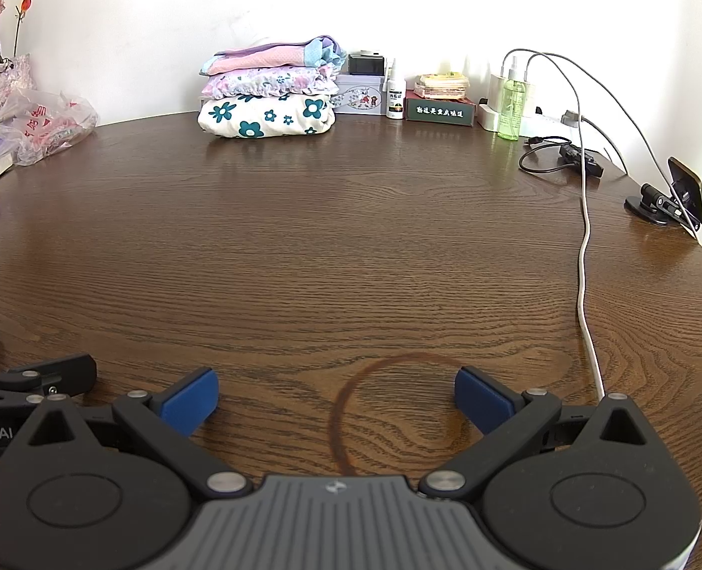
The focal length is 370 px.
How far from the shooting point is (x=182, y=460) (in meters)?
0.059

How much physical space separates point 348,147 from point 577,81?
0.479 m

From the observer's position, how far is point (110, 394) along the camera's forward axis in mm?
146

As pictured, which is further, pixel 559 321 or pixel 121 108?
pixel 121 108

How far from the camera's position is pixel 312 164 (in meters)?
0.364

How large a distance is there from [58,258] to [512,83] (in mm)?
573

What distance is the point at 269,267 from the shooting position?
0.225 metres

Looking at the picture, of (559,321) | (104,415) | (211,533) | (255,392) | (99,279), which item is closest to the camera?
(211,533)

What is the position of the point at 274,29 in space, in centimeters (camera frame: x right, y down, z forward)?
(-13.0, -44.7, 53.6)

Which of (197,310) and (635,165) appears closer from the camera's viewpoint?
(197,310)

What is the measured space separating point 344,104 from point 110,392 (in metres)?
0.523

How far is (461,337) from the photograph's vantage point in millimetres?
181

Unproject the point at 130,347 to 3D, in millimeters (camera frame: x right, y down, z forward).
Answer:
(-114, 33, 169)

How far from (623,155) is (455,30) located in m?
0.412

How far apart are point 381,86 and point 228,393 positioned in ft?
1.699

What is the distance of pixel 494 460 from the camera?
0.062m

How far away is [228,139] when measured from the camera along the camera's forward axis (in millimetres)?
448

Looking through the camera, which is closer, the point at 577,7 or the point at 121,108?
the point at 577,7

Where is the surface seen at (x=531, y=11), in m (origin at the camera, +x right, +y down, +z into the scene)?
(0.314, -0.468, 0.460)

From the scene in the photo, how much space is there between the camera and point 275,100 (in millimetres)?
414

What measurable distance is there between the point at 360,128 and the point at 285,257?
0.318m

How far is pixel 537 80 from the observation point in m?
0.527

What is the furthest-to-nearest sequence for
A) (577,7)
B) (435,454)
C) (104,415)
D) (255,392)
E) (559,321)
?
1. (577,7)
2. (559,321)
3. (255,392)
4. (435,454)
5. (104,415)
